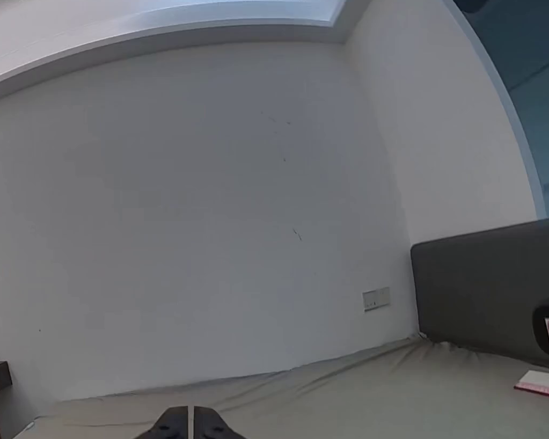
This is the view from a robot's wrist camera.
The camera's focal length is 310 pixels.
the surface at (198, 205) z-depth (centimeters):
144.7
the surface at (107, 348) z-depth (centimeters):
119.4
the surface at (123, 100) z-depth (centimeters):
147.3
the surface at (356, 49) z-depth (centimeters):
184.2
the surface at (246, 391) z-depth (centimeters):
114.6
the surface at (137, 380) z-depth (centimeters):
119.7
